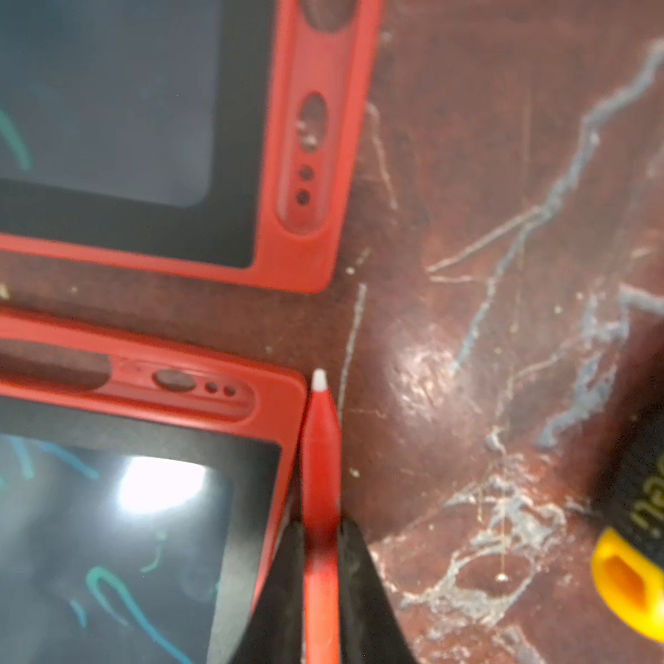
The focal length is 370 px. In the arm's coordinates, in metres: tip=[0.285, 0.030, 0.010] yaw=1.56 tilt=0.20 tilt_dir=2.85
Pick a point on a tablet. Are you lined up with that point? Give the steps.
Tablet: pixel (141, 134)
Spot straight below the gripper: (321, 539)
Gap right in the picture ≈ -0.032 m
Gap up in the picture ≈ 0.087 m
Picture right, in the arm's axes = (cos(yaw), sin(yaw)) = (cos(1.56), sin(1.56)) = (0.011, 1.000)
Picture up, in the arm's axes = (-sin(yaw), cos(yaw)) = (-1.000, 0.011)
Move = gap right × picture right + gap up × picture up = -0.032 × (0.011, 1.000) + 0.087 × (-1.000, 0.011) = (-0.087, -0.031) m
Target = tip + move = (0.285, 0.030) + (-0.087, -0.031) = (0.198, -0.001) m
Distance to move = √((-0.087)² + (-0.031)²) = 0.092 m
Lined up (within 0.02 m)? 0.092 ≥ 0.02, so no
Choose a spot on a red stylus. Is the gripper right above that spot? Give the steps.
Red stylus: pixel (318, 446)
Spot straight below the gripper: (321, 539)
Gap right in the picture ≈ -0.001 m
Gap up in the picture ≈ 0.028 m
Picture right, in the arm's axes = (cos(yaw), sin(yaw)) = (cos(1.56), sin(1.56)) = (0.011, 1.000)
Picture up, in the arm's axes = (-sin(yaw), cos(yaw)) = (-1.000, 0.011)
Move = gap right × picture right + gap up × picture up = -0.001 × (0.011, 1.000) + 0.028 × (-1.000, 0.011) = (-0.028, -0.001) m
Target = tip + move = (0.285, 0.030) + (-0.028, -0.001) = (0.257, 0.029) m
Distance to move = √((-0.028)² + (-0.001)²) = 0.028 m
Lined up (within 0.02 m)? 0.028 ≥ 0.02, so no
